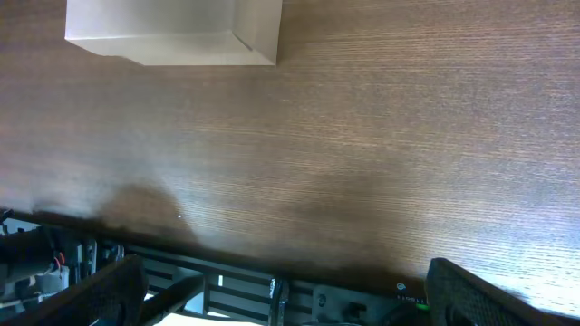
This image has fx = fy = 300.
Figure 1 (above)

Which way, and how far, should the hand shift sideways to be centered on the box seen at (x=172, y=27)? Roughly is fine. 0.10 m to the left
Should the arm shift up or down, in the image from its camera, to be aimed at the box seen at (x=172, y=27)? Up
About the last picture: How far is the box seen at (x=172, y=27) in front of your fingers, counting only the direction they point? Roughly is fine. ~0.21 m
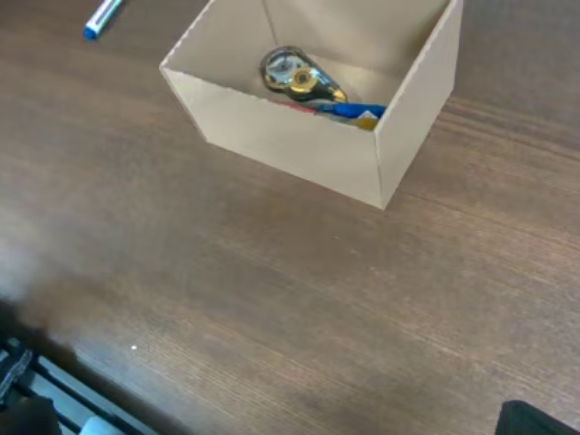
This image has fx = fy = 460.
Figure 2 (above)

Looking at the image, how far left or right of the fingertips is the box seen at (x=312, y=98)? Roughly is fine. 0.03 m to the right
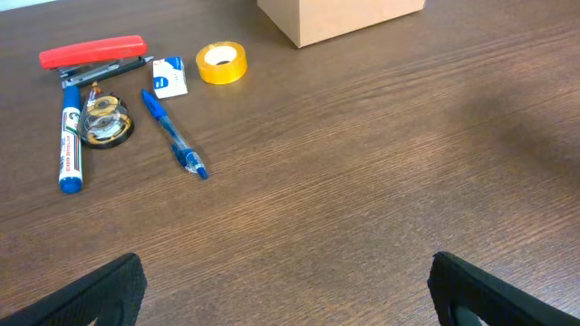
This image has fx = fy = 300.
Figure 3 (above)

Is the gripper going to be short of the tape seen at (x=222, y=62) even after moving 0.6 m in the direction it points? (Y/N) N
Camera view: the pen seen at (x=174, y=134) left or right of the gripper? Left
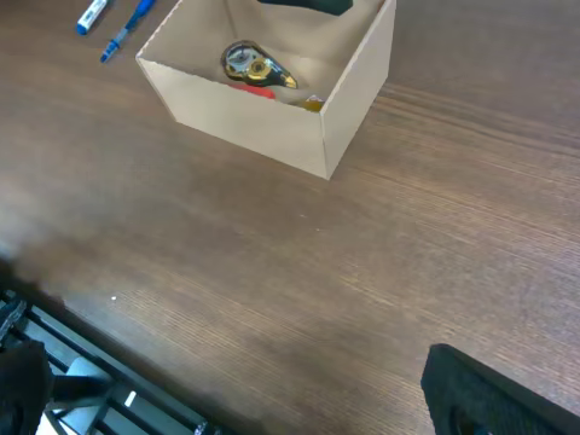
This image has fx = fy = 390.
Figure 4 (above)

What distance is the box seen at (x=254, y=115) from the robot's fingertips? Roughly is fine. ~0.27 m
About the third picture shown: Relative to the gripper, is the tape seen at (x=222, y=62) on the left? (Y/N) Y
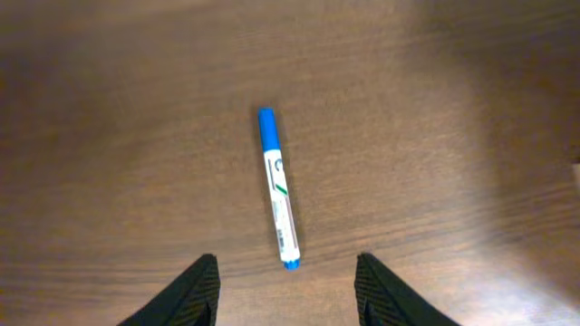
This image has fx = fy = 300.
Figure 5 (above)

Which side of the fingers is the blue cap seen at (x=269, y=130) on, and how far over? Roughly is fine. 0.02 m to the left
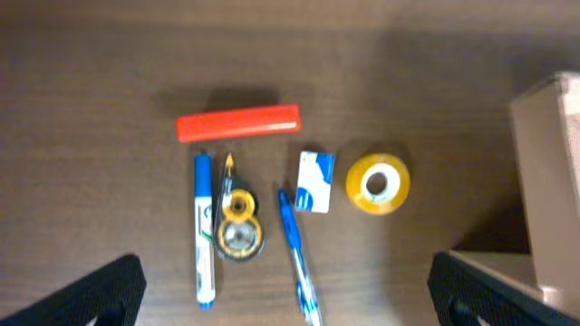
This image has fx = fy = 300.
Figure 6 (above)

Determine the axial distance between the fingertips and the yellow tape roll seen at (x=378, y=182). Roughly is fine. ~0.18 m
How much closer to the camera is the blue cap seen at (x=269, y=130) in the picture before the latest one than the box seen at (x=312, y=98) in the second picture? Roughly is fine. 0.17 m
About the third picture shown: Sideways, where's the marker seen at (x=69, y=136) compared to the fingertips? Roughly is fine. 0.20 m to the left
